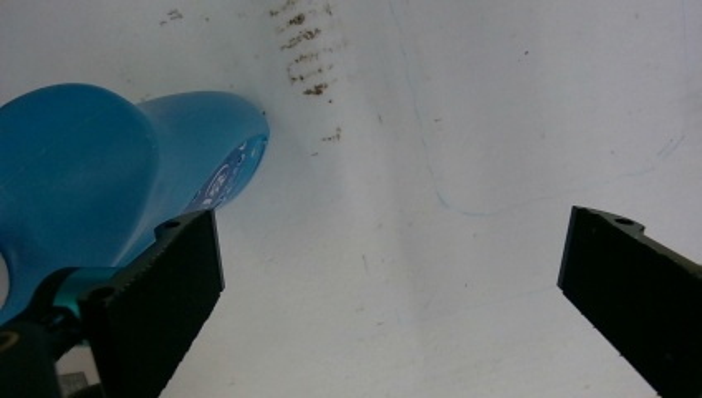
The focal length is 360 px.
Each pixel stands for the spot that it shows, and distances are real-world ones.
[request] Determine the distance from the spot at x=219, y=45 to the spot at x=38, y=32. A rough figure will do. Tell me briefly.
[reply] Estimated: 121 mm.
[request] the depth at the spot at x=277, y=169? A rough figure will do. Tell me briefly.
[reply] Estimated at 259 mm.
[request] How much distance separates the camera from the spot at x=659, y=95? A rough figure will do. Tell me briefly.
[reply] Somewhere near 240 mm.
